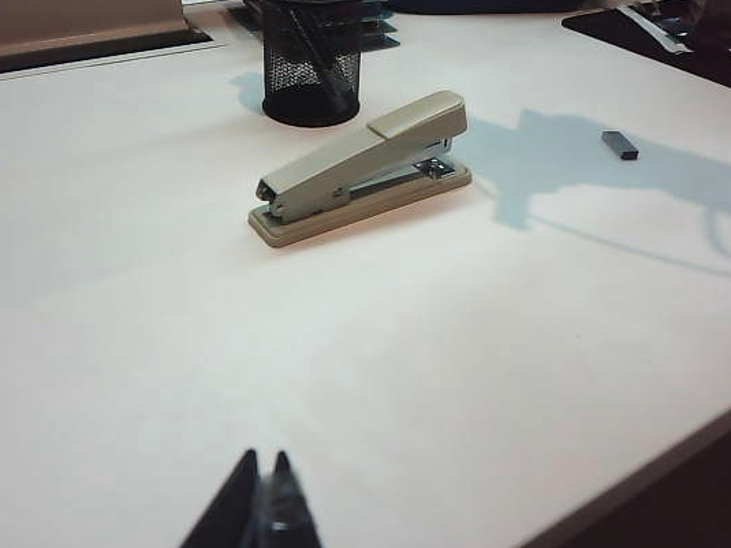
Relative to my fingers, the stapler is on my right.
